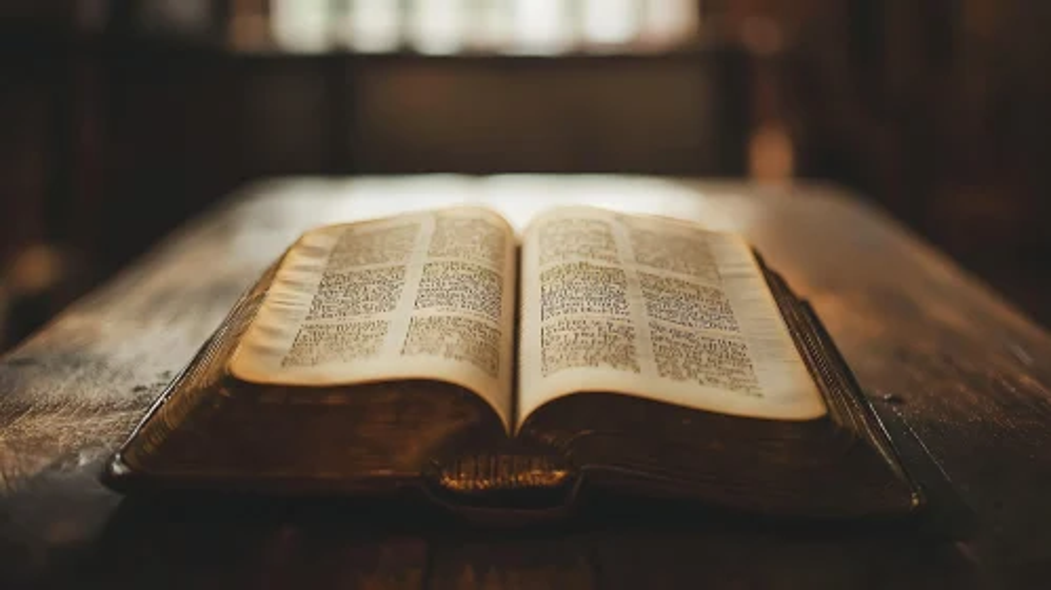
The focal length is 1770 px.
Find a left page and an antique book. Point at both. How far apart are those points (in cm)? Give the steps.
Left page: at (392, 306), depth: about 92.7 cm
Antique book: at (521, 378), depth: about 86.4 cm
Offset in the image plane: about 7.6 cm
Depth offset = 92.7 - 86.4 = 6.3 cm
Straight-line distance = sqrt(offset in the image plane^2 + depth offset^2) = sqrt(7.6^2 + 6.3^2) = 9.9 cm
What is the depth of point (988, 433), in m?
0.938
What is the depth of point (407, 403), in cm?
82.4
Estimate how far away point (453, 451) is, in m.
0.824
